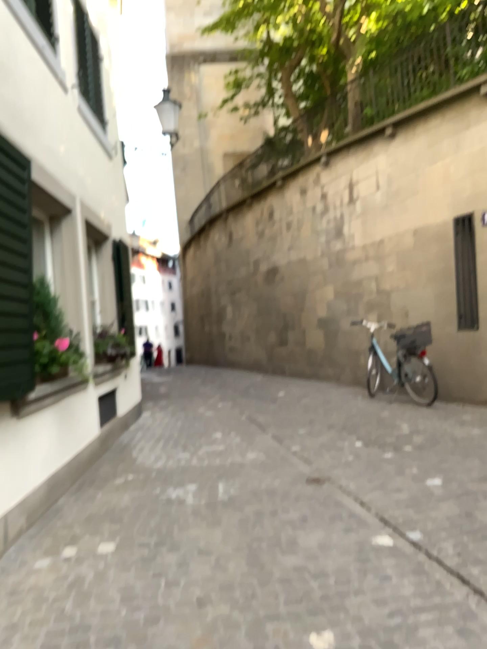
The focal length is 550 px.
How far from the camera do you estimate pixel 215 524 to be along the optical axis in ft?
10.7

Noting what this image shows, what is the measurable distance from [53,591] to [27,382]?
45.0 inches

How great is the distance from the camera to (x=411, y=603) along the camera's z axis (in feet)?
7.85

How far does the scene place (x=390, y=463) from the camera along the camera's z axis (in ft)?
13.1

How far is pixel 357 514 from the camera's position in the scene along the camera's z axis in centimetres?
343

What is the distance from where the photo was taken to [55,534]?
3186mm

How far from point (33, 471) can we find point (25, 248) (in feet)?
4.63

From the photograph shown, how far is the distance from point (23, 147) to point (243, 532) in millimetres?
2676

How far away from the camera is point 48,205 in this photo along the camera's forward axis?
15.2ft

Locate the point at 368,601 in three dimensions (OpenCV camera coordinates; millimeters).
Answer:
(550, 1244, 2410)

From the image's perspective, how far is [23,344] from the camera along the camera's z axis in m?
3.14

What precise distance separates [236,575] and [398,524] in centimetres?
110

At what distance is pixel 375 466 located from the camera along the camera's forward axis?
13.4ft

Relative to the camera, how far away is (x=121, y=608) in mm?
2385

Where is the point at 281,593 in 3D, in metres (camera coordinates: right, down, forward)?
(0.18, 1.25, 2.48)

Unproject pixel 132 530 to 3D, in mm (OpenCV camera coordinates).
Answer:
(-641, 1234, 3189)
